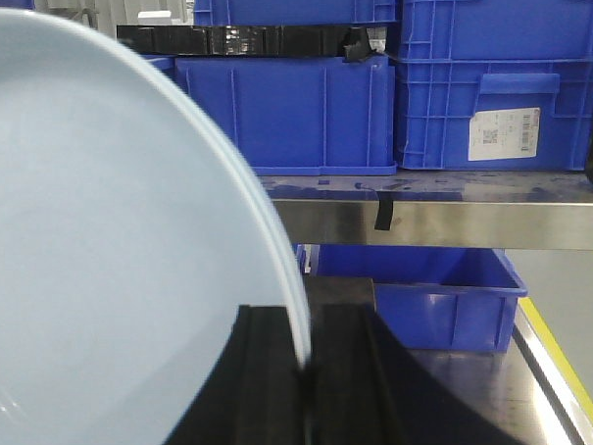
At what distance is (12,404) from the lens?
156 millimetres

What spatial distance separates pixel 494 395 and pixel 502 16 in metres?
0.783

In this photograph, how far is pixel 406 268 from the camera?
1.466 metres

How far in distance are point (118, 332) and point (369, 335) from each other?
0.085 metres

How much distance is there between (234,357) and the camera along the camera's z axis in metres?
0.096

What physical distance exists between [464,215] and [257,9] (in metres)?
0.436

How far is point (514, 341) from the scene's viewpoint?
4.066ft

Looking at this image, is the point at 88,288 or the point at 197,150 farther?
the point at 88,288

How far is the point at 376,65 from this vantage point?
2.361 ft

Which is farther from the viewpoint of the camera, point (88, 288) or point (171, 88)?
point (88, 288)

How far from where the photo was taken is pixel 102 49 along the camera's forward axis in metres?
0.122

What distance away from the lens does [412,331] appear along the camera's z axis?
121.1 cm

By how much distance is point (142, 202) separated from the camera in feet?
0.459

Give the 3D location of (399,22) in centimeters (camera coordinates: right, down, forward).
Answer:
(15.5, -30.2, 72.6)

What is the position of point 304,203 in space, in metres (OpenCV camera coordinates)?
(0.010, -0.023, 0.596)

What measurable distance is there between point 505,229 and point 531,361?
2.304 ft

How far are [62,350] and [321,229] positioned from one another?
46.8cm

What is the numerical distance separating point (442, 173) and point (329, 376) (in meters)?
0.715

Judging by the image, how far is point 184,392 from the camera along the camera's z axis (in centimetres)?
14.4

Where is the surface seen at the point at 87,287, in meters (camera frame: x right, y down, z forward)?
(-0.063, 0.020, 0.150)

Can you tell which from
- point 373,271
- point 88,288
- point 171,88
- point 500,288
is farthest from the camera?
point 373,271

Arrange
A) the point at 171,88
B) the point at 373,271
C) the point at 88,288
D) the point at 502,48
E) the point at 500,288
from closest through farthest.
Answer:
the point at 171,88, the point at 88,288, the point at 502,48, the point at 500,288, the point at 373,271
